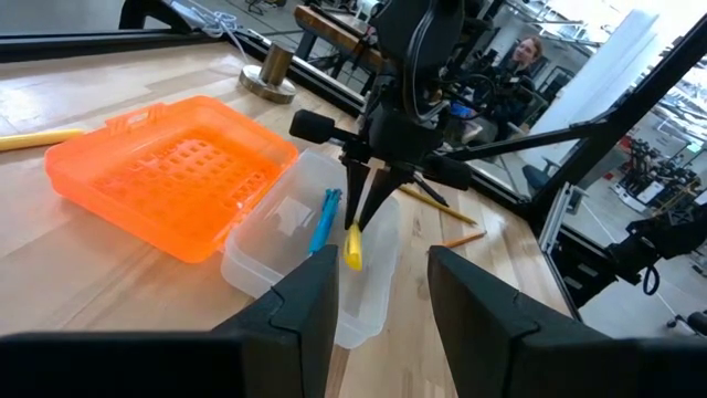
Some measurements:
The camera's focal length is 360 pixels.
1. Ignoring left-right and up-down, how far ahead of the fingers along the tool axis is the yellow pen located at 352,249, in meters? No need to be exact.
0.20 meters
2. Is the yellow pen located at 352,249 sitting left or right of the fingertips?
left
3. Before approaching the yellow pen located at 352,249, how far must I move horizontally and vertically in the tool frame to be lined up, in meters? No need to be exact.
left 0.01 meters and down 0.10 meters
